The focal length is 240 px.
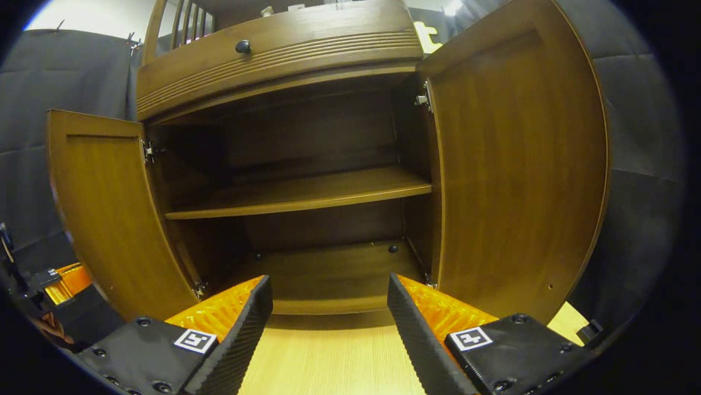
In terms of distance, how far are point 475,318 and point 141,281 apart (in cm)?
41.1

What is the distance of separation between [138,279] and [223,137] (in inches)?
18.07

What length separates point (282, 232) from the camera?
63.0 cm

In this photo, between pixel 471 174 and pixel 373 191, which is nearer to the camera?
pixel 471 174

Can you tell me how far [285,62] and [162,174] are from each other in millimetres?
320

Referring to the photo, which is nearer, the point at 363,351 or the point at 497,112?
the point at 497,112

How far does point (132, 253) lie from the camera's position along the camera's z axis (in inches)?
9.21

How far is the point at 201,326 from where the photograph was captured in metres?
0.076

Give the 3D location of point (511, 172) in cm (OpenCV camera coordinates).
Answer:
(12.2, -1.8, 14.8)

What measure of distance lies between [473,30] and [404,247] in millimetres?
544

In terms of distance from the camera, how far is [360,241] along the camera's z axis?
2.100 ft

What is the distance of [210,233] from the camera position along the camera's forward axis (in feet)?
1.572

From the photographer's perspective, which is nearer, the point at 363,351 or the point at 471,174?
the point at 471,174

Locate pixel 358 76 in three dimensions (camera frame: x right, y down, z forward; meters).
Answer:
(0.013, -0.170, 0.261)

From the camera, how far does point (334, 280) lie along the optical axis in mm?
484

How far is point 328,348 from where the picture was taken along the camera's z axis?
33.0 centimetres

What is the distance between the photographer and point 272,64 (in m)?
0.250

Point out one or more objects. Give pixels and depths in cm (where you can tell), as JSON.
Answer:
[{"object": "tabletop", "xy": [327, 375]}, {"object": "shoe cabinet", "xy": [298, 129], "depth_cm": 55.5}]
